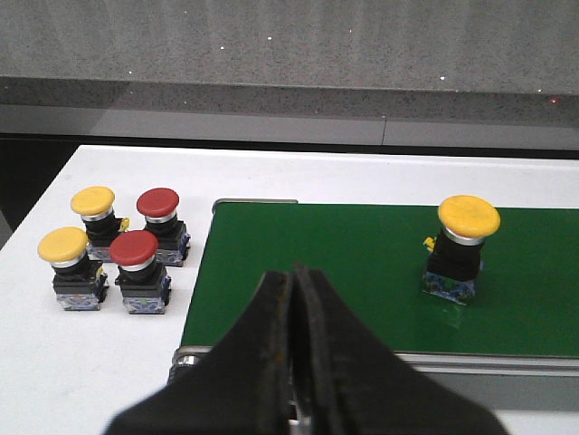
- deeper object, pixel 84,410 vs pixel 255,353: Pixel 84,410.
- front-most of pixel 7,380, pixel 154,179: Pixel 7,380.
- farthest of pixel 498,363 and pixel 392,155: Pixel 392,155.
